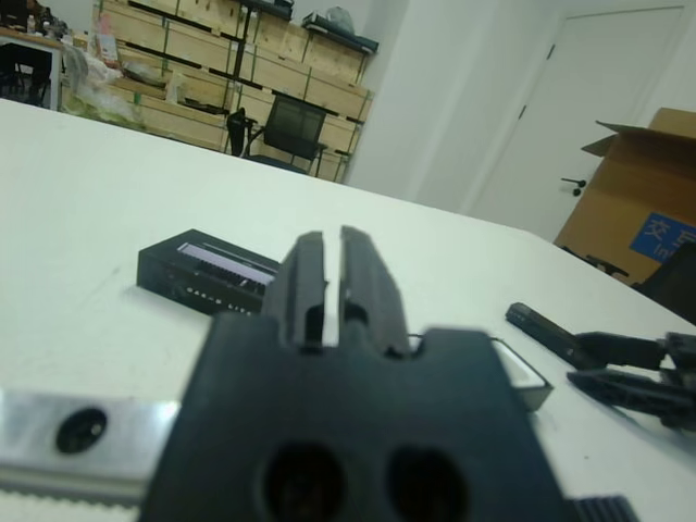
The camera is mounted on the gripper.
The front-to-back separation from point (646, 460) back to point (666, 58) is 164.8 cm.
The camera depth at point (92, 257) is 21.0 cm.
Comparing point (132, 352) with point (72, 60), the nearer to the camera is point (132, 352).
